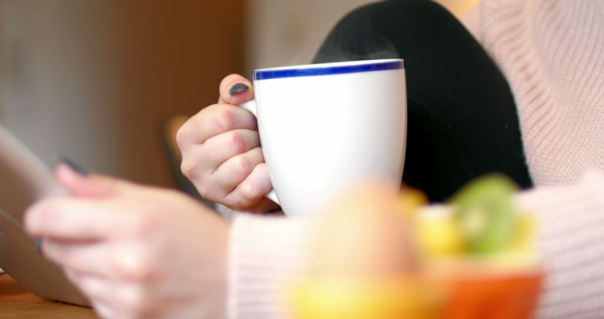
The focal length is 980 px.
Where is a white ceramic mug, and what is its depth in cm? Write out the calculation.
Pixel: (330, 128)
Edge pixels: (266, 163), (405, 87)
Apparent size = √((405 - 266)² + (163 - 87)²) = 158 px
True size ≈ 11.4 cm
Depth = focal length × true size / apparent size = 980 × 11.4 / 158 = 70.7 cm
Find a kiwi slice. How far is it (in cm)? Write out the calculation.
Pixel: (486, 212)
Edge pixels: (483, 253), (489, 174)
Apparent size = √((489 - 483)² + (253 - 174)²) = 79 px
True size ≈ 3.5 cm
Depth = focal length × true size / apparent size = 980 × 3.5 / 79 = 43.4 cm
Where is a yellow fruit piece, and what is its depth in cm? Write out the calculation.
Pixel: (438, 232)
Edge pixels: (419, 210), (457, 254)
Apparent size = √((457 - 419)² + (254 - 210)²) = 58 px
True size ≈ 2.6 cm
Depth = focal length × true size / apparent size = 980 × 2.6 / 58 = 43.9 cm
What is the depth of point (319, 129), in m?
0.69
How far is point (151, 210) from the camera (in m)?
0.53
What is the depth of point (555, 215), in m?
0.58
